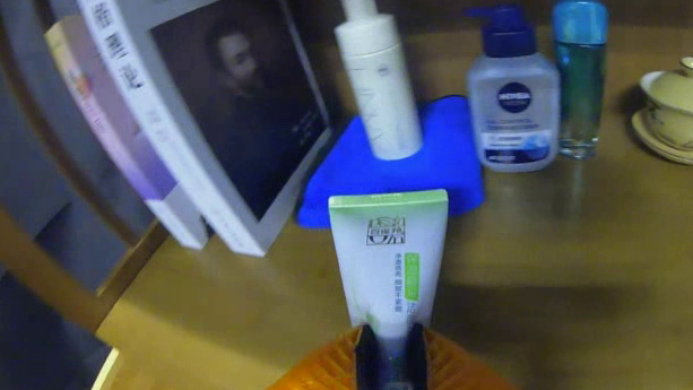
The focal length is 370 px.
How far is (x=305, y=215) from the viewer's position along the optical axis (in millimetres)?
279

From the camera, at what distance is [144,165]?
0.257 metres

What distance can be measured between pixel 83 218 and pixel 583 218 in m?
0.395

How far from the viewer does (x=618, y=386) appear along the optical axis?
11.9 centimetres

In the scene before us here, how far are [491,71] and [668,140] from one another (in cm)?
15.2

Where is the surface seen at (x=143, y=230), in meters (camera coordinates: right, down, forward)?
(-0.202, 0.040, 0.325)

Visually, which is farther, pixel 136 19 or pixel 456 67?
pixel 456 67

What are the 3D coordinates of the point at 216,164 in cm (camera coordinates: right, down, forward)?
(-8.9, -2.3, 24.1)

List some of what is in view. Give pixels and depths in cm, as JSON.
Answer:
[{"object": "folded blue cloth", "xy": [447, 170], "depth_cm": 25.5}, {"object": "slim blue-capped bottle", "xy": [579, 79], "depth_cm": 19.3}, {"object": "white pump bottle", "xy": [377, 68], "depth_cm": 24.4}, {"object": "wooden countertop", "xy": [626, 294], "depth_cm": 15.5}, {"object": "dark blue pump", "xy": [514, 102], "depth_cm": 21.3}, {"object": "saucer", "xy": [684, 156], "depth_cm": 18.6}]

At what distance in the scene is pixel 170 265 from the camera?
0.304 m

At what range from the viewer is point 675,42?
199 mm

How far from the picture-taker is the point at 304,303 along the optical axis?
0.232 m

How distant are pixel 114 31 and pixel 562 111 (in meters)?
0.297

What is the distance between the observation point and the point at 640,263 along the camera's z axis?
16.4 cm

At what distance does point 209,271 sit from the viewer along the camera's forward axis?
284 mm

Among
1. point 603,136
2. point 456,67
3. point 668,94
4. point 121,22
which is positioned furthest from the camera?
point 456,67

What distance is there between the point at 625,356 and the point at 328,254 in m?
0.203

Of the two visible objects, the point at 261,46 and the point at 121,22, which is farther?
the point at 261,46
